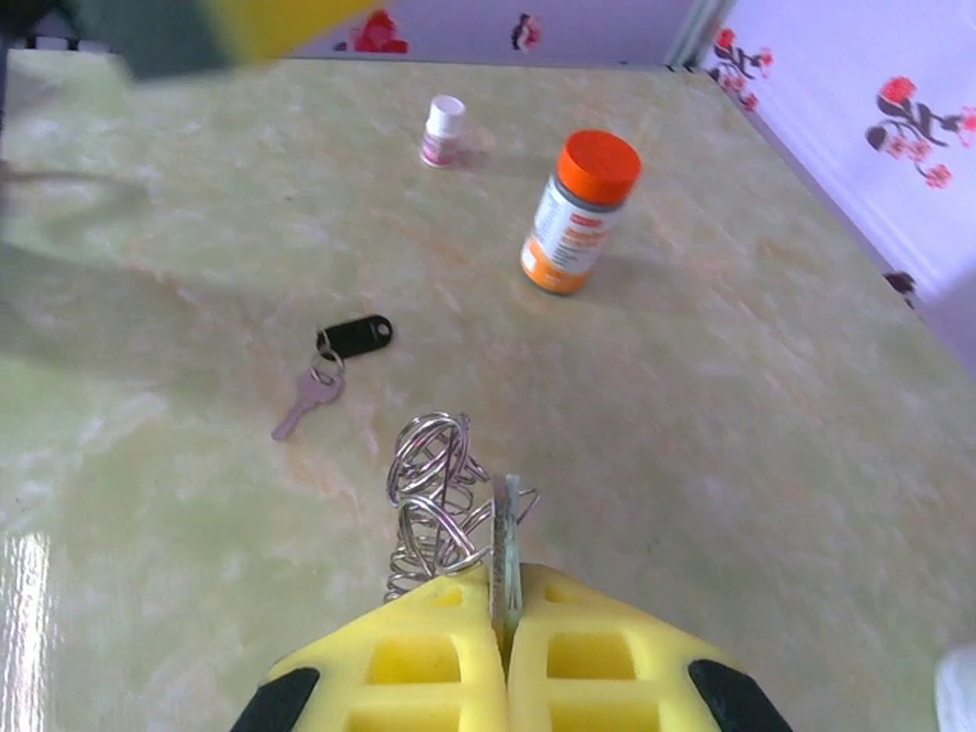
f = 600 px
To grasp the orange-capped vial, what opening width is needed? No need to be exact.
5 cm

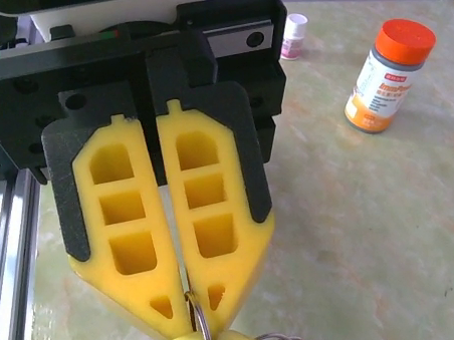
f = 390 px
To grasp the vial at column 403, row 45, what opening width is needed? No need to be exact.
5 cm

